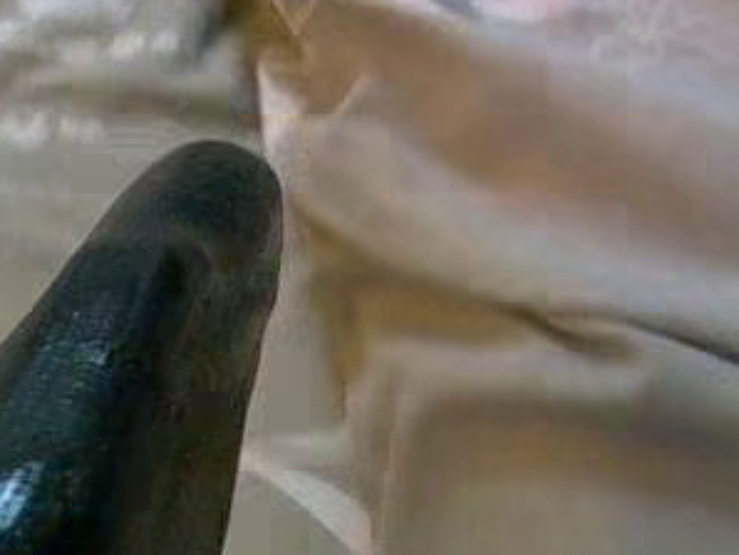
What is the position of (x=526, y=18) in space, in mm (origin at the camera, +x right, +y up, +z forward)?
(39, 64, 240)

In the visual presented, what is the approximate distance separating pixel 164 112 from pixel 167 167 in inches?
9.43

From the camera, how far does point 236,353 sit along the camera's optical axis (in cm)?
9.0

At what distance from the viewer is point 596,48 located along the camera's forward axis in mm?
235

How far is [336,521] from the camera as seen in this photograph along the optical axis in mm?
282

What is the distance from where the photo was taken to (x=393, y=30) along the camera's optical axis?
0.24 metres

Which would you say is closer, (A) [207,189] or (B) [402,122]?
(A) [207,189]

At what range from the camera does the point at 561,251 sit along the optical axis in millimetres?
212

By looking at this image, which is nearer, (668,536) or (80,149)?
(668,536)

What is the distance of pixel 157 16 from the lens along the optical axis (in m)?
0.34

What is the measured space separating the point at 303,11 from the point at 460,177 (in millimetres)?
71

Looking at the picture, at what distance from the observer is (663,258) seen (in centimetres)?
20.7

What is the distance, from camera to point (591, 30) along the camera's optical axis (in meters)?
0.24

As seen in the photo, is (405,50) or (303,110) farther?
(303,110)

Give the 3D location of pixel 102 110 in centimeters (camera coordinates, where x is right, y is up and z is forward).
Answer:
(-8.5, 5.4, 32.8)

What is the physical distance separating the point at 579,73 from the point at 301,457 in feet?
0.44

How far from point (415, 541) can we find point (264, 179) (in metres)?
0.14

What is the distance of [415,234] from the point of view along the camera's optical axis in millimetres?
230

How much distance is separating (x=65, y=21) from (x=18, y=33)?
1.5cm

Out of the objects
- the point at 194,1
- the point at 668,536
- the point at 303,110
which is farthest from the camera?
the point at 194,1

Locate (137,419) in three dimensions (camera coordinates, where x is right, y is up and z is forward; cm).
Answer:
(-1.4, -0.9, 6.6)

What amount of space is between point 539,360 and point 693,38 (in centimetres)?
9.5

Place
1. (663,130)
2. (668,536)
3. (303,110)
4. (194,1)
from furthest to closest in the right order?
(194,1) > (303,110) > (663,130) > (668,536)
